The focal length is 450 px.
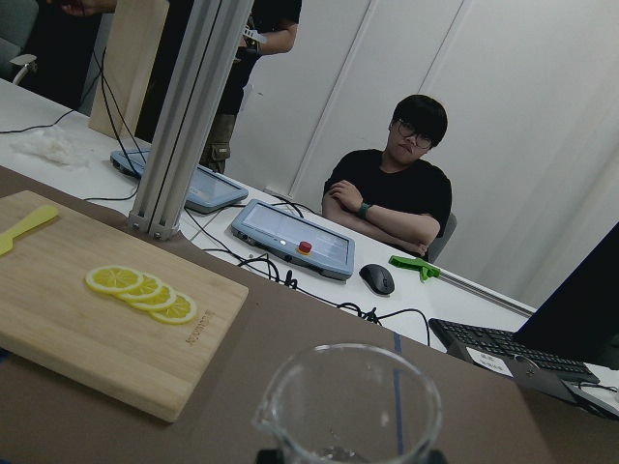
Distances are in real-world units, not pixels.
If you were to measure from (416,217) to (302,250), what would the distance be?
65.8 cm

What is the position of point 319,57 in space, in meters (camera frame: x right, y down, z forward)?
(0.047, -0.908, 2.346)

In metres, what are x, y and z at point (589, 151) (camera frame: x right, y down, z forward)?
(1.341, -0.382, 2.146)

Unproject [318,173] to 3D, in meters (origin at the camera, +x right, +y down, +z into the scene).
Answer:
(0.046, -0.325, 2.550)

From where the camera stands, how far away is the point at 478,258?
2612mm

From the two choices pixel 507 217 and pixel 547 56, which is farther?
pixel 507 217

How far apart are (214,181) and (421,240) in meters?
0.725

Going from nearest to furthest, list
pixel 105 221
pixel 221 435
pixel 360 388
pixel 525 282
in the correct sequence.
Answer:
pixel 360 388
pixel 221 435
pixel 105 221
pixel 525 282

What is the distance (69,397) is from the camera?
372 mm

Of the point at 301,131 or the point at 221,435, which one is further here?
the point at 301,131

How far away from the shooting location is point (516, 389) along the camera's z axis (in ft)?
2.250

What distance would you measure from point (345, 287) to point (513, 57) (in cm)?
187.2

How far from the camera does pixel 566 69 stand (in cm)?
225.2

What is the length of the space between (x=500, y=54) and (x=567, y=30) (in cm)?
32.5

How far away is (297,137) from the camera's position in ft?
8.168

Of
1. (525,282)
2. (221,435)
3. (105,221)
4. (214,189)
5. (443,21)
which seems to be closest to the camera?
(221,435)

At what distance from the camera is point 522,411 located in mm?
637

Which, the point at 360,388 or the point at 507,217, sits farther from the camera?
the point at 507,217

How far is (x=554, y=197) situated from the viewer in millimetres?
2252

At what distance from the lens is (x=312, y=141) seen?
2.476m

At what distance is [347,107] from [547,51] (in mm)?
1033

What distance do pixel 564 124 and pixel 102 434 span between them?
2.582 m

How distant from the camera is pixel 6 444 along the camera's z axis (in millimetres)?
320
